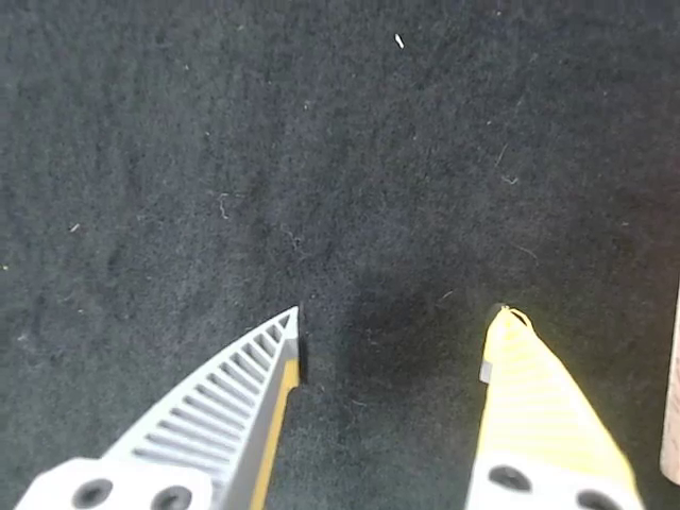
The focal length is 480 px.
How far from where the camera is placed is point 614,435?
0.133 metres

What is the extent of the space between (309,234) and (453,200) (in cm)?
4.3

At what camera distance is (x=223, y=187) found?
0.479ft

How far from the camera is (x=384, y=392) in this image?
0.141 meters

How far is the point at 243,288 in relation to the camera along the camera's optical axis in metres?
0.146

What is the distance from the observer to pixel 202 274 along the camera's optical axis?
14.7cm

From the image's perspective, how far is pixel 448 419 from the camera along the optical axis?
0.456 feet

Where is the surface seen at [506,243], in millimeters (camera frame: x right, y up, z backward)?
(50, 2, -136)

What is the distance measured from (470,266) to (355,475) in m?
0.070

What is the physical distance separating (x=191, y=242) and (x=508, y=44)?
10.8 centimetres

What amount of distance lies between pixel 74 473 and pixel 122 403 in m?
0.084

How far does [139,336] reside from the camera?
0.150 meters

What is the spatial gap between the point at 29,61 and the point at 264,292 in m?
0.106

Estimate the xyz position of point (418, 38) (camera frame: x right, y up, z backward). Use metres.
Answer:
(0.026, 0.060, -0.139)

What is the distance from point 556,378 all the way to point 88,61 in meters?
0.157

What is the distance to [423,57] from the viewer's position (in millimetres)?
139

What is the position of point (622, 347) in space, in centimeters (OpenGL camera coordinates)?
(8.0, -2.7, -13.3)

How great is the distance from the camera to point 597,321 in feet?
0.438
